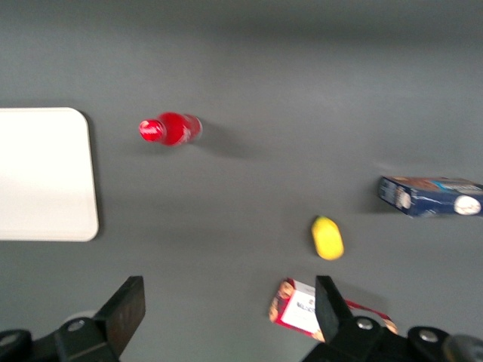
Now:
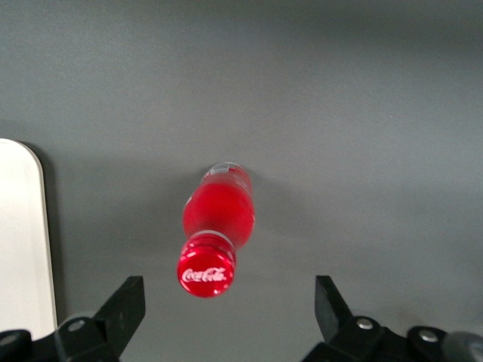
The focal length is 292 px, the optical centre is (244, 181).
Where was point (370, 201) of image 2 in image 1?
[264, 134]
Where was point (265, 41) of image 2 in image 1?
[195, 48]
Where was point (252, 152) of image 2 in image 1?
[194, 109]
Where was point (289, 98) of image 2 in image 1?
[211, 78]
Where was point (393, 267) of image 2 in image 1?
[284, 174]
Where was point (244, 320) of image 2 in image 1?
[199, 211]
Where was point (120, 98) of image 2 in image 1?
[122, 85]
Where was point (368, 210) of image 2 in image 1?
[264, 139]
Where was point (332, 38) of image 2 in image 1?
[231, 43]
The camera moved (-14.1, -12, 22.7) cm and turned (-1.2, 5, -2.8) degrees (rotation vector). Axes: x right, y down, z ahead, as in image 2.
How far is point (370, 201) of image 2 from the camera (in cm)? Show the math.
Match in image 1: (264, 134)
Lens distortion: small
Corrected for the turn = (264, 134) rotated by (1.2, -5, 2.8) degrees = (241, 128)
Shift in x = 241 − 370 = -129 px
Pixels from centre = 241 − 244 = -3 px
Depth = (focal length × move right − pixels from centre × move ahead) / shift = (292 × (-14.1) − (-3) × 22.7) / (-129) = (-4117.2 − (-68.1)) / (-129) = -4049.1 / (-129) = 31.4 cm
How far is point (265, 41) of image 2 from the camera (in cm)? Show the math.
Match in image 1: (195, 48)
Lens distortion: small
Corrected for the turn = (195, 48) rotated by (1.2, -5, 2.8) degrees = (175, 35)
Shift in x = 175 − 265 = -90 px
Pixels from centre = 175 − 244 = -69 px
Depth = (focal length × move right − pixels from centre × move ahead) / shift = (292 × (-14.1) − (-69) × 22.7) / (-90) = (-4117.2 − (-1566.3)) / (-90) = -2550.9 / (-90) = 28.3 cm
